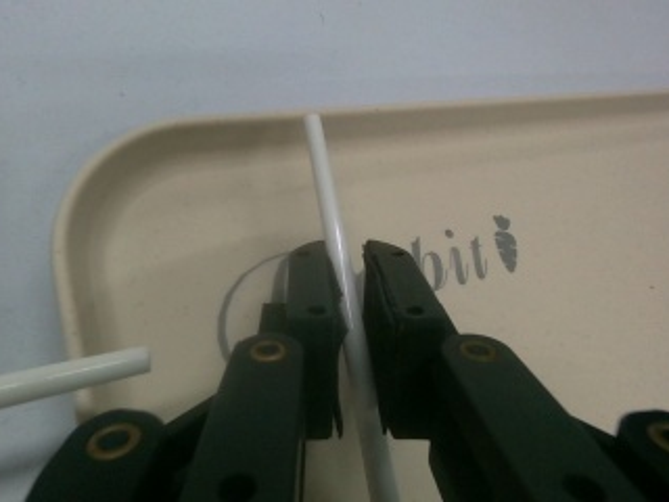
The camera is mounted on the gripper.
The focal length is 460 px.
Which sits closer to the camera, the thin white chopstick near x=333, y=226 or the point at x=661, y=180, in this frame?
the thin white chopstick near x=333, y=226

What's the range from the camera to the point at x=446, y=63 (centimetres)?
18.5 centimetres

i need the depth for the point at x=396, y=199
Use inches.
5.5 inches

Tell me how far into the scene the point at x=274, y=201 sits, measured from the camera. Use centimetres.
12.2 centimetres

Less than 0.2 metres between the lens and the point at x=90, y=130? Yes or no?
yes

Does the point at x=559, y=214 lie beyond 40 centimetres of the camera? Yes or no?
no

